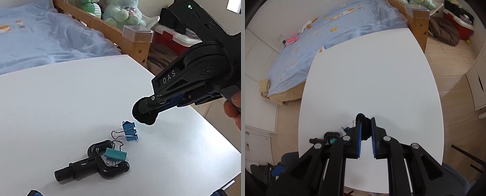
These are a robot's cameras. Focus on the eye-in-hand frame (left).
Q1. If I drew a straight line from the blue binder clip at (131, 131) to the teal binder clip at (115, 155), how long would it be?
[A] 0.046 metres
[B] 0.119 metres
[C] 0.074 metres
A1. A

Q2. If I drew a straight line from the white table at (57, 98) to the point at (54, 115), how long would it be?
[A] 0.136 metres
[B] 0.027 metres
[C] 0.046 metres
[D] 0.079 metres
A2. C

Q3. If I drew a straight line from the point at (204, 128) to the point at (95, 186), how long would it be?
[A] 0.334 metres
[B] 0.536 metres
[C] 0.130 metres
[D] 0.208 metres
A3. D

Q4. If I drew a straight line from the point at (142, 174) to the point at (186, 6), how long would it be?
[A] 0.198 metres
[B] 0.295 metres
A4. A

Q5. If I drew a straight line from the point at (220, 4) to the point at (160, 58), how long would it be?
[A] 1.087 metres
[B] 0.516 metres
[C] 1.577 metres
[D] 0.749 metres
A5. D

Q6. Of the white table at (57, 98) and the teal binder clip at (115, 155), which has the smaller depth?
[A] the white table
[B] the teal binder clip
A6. B

